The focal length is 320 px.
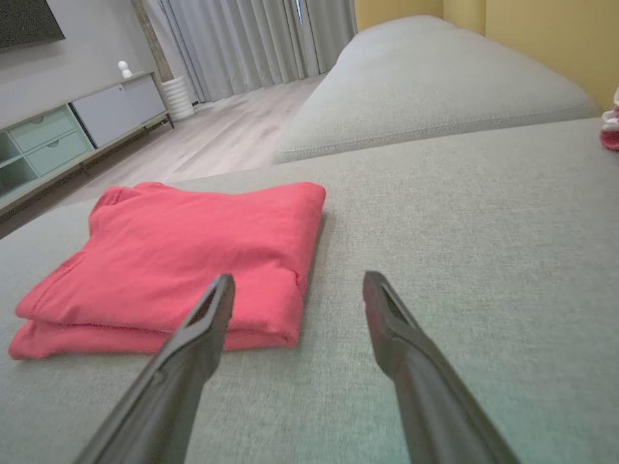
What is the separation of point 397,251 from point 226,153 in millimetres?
1811

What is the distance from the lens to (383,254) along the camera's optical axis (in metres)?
0.21

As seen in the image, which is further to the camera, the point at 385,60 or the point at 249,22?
the point at 249,22

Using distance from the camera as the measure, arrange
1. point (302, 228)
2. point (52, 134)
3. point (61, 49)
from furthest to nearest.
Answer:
point (61, 49), point (52, 134), point (302, 228)

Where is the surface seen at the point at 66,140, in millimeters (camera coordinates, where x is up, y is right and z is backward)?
(580, -1528, -1943)

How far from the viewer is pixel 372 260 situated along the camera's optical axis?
0.681ft

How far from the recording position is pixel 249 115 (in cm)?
256.3

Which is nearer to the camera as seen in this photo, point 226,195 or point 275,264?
point 275,264

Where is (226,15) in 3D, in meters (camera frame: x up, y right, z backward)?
(2.168, -0.831, -3.274)

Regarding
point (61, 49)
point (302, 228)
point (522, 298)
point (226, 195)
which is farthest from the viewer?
point (61, 49)

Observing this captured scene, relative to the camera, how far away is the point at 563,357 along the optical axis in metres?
0.14

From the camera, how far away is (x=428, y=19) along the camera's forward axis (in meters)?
1.80

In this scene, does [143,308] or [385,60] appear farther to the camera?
[385,60]

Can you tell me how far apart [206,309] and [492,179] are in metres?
0.25

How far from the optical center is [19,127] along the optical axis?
5.539ft

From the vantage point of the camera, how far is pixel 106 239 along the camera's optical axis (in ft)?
0.84

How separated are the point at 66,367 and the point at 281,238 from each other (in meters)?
0.17

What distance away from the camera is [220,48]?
344.1 cm

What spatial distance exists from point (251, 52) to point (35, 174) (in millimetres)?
2458

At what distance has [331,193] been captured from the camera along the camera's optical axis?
0.970 ft

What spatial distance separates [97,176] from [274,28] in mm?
2244

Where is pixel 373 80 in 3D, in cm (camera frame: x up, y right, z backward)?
(33.8, 14.2, -74.3)

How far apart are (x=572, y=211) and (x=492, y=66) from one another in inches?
22.28
